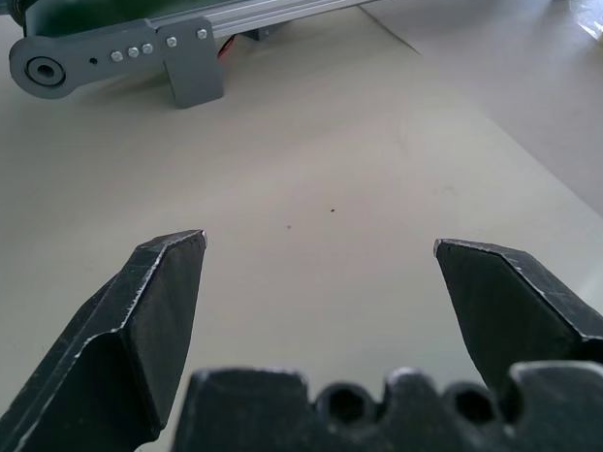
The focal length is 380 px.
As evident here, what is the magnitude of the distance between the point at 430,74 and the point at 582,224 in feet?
0.600

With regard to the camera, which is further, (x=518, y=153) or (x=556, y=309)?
(x=518, y=153)

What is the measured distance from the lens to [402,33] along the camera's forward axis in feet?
1.284

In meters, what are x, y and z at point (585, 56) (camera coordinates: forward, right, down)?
(0.364, 0.268, -0.160)

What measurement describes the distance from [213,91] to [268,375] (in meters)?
0.296

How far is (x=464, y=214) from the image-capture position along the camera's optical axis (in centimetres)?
24.2

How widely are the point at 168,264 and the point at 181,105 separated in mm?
260

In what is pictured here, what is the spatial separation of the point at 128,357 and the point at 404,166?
242 mm

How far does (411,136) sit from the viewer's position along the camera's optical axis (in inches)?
11.48

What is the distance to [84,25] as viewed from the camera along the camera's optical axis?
0.833 feet

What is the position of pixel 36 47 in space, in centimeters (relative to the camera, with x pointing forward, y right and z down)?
(23.3, -16.4, -11.1)

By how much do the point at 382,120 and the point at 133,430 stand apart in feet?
0.925

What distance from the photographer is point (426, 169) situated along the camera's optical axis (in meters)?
0.269

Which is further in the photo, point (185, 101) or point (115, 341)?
point (185, 101)

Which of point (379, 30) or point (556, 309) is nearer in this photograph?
point (556, 309)

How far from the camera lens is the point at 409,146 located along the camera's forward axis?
0.283m

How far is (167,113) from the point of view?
303 millimetres

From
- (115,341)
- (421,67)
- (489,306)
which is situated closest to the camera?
(115,341)

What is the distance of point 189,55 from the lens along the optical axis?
28.0cm

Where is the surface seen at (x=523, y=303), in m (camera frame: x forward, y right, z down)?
(0.069, 0.040, 0.014)

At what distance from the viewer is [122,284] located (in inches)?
2.58

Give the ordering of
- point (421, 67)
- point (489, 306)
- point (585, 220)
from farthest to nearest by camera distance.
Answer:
point (421, 67)
point (585, 220)
point (489, 306)

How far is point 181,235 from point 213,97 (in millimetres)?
247
